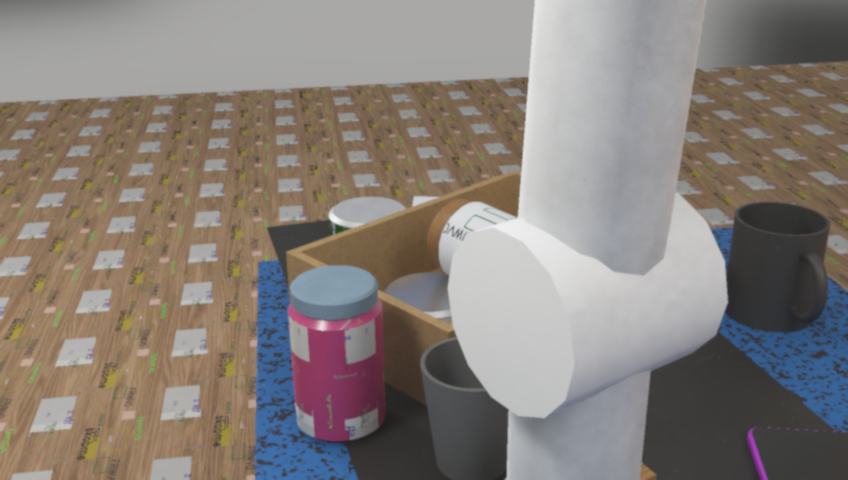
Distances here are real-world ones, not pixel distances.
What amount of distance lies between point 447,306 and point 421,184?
3.076 meters

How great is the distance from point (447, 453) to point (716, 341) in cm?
30.4

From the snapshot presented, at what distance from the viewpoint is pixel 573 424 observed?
0.481 metres

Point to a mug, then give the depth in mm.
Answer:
[777, 267], 815 mm

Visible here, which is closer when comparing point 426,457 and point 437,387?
point 437,387

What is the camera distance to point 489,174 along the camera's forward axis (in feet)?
13.033

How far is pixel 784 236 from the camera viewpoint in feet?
2.633

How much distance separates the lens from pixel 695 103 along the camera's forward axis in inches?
194.28

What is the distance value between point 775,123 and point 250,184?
8.326ft

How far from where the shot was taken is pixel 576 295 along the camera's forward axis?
0.429 m

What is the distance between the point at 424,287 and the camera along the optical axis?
2.761 feet

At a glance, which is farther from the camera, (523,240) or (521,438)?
(521,438)

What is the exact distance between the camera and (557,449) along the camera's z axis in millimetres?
490

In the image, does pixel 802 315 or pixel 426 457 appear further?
pixel 802 315

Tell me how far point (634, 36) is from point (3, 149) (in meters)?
4.451

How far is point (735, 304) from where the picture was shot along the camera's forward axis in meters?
0.853

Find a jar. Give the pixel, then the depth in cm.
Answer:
(337, 353), 65.8 cm

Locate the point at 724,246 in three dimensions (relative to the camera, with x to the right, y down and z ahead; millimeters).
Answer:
(320, 7, 1009)

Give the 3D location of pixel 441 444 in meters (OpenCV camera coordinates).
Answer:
(0.012, 0.139, 0.645)
